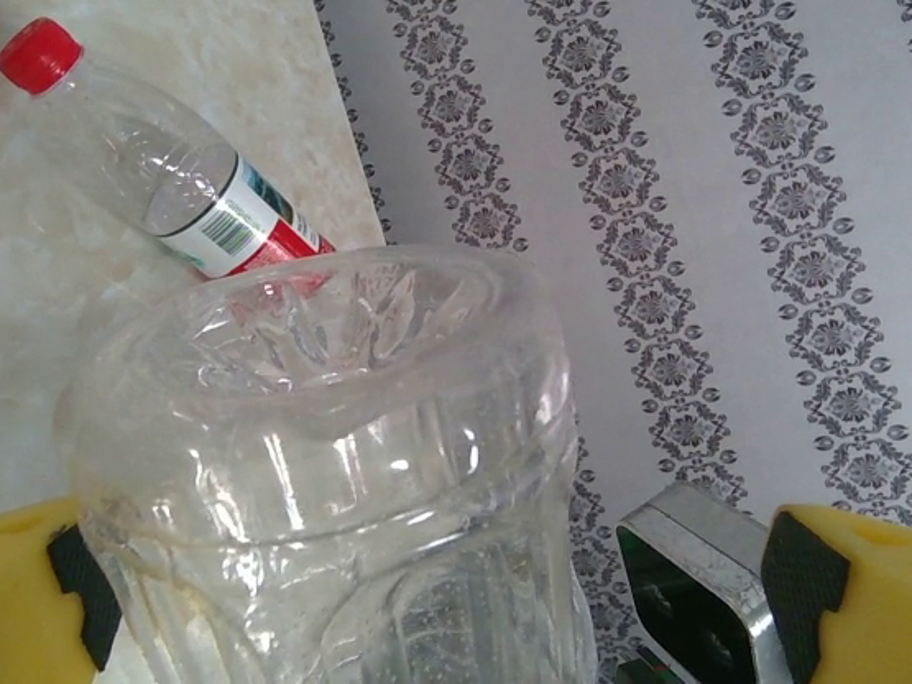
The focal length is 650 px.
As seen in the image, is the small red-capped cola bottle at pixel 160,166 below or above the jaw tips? above
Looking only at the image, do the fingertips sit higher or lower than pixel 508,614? higher
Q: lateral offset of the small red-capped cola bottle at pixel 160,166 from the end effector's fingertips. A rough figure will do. left by 144 mm
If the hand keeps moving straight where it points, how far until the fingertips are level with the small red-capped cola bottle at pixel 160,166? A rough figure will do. 248 mm
